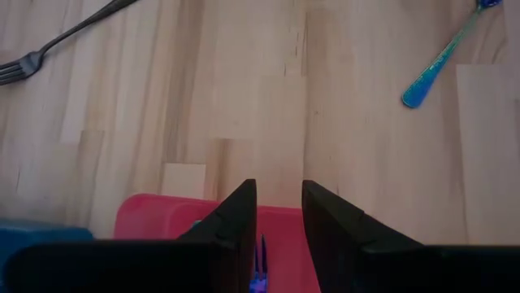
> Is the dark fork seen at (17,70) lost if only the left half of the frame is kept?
no
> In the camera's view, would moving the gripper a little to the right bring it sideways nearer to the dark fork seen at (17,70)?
no
